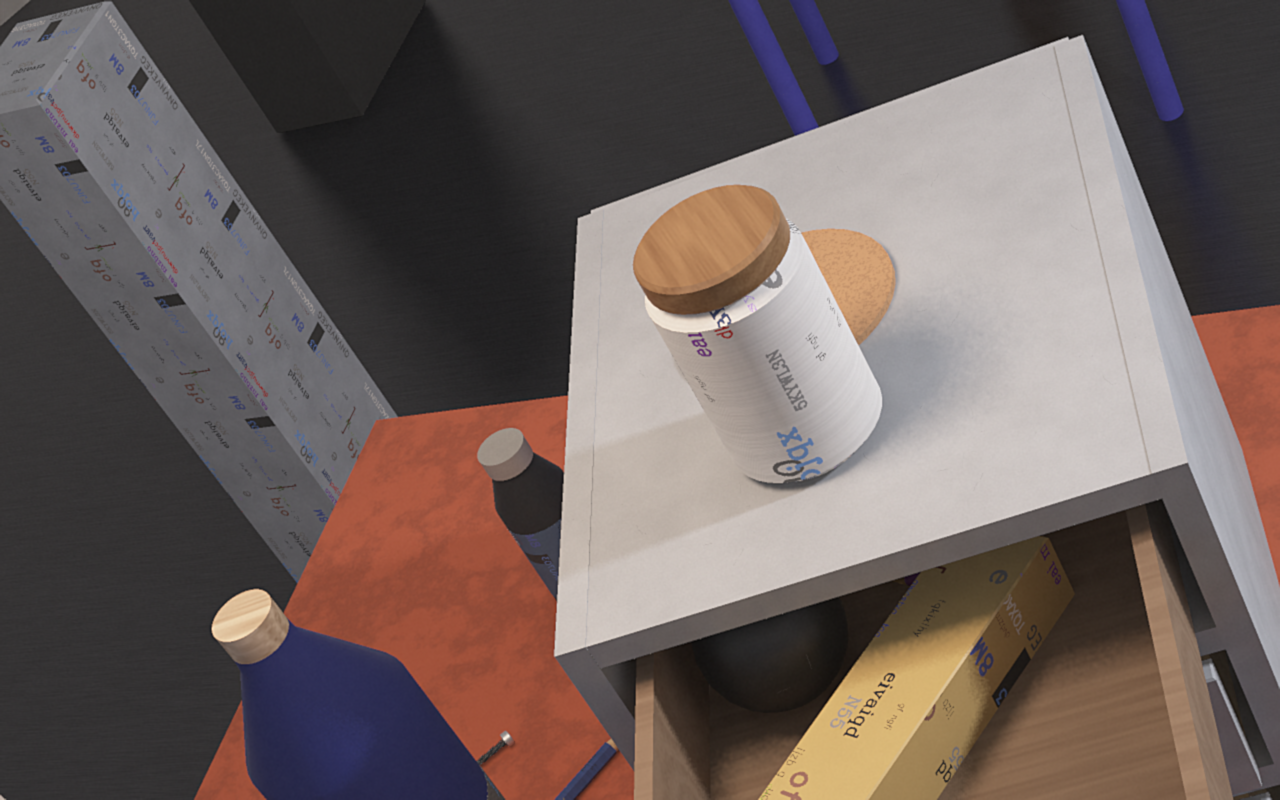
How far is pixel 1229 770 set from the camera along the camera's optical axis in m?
0.987

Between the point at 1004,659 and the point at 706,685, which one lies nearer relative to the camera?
the point at 1004,659

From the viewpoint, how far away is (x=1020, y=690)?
96.3 cm

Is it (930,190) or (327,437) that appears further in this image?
(327,437)

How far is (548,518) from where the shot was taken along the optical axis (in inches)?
54.06

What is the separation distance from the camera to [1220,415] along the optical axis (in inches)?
47.16

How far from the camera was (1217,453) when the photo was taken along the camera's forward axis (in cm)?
107.5

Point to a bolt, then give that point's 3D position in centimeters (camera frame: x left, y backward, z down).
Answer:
(494, 749), at (8.5, -136.6, 20.4)

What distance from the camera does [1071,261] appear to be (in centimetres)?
100.3

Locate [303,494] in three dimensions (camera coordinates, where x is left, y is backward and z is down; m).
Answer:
(0.356, -2.469, 0.100)

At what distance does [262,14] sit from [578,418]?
239.0 centimetres

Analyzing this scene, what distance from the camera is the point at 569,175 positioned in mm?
3072

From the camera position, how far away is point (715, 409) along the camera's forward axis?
0.954m

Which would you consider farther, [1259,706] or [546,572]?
[546,572]

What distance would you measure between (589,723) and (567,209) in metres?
1.715

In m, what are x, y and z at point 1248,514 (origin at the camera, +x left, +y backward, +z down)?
(-0.301, -1.153, 0.057)

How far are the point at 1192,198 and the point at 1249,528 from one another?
143.3cm

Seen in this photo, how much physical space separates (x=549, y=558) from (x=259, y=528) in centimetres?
120.1
